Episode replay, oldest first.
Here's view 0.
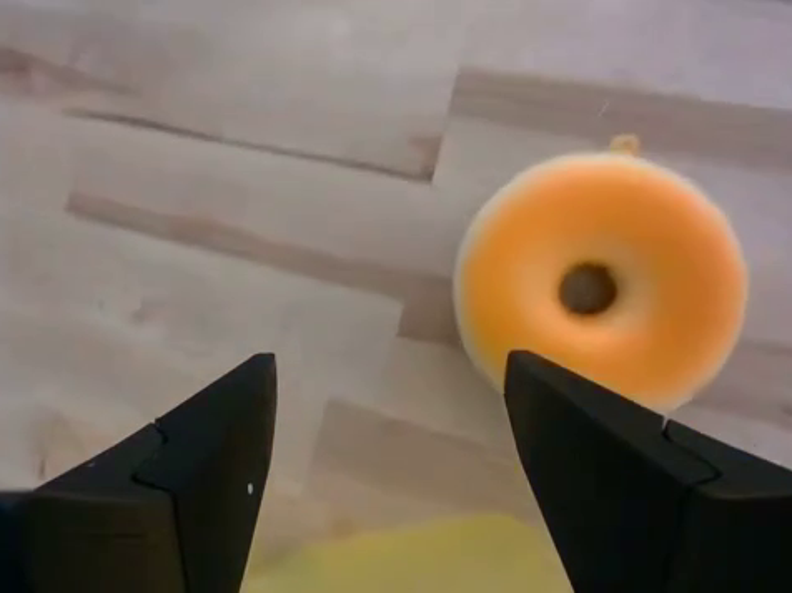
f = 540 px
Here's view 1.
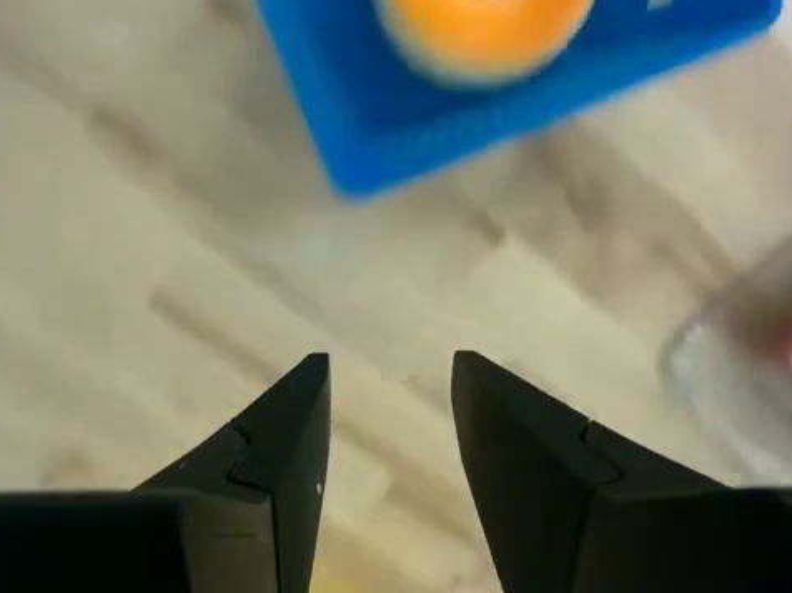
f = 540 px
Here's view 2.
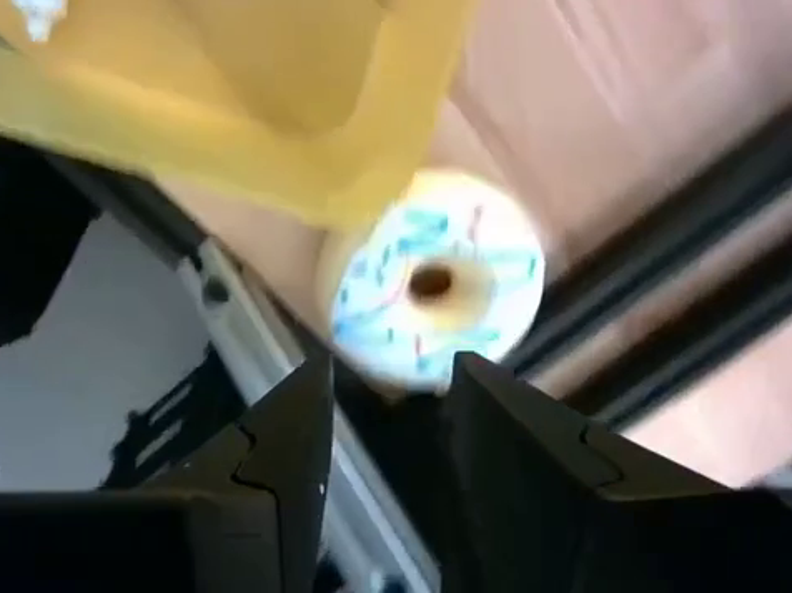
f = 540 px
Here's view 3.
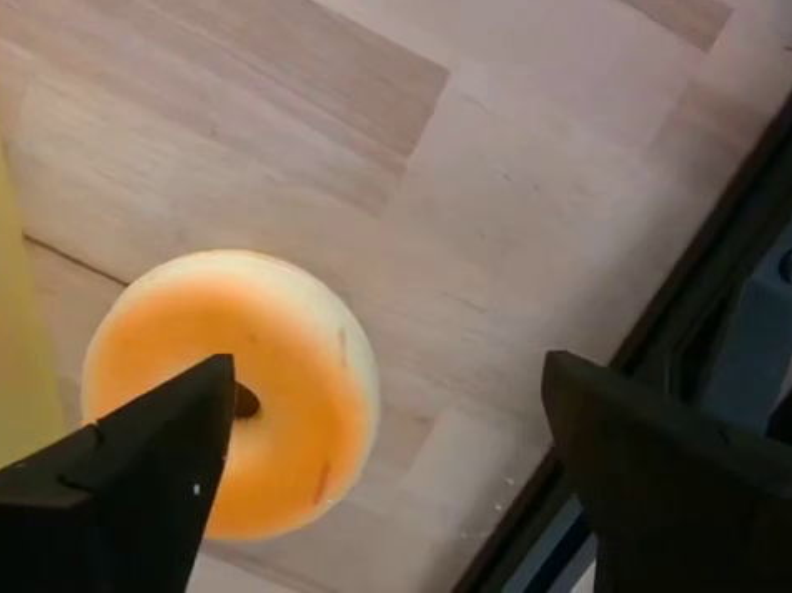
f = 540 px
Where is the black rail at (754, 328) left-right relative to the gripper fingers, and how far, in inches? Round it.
right 3 inches
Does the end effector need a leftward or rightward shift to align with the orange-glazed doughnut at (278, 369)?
left
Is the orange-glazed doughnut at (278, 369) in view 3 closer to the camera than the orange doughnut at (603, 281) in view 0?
yes
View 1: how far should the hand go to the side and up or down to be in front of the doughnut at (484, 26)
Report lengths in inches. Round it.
right 1 inch and up 3 inches
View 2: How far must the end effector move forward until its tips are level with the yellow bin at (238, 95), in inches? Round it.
about 4 inches
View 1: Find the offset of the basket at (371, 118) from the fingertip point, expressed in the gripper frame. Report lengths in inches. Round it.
left 0 inches, up 2 inches and forward 6 inches
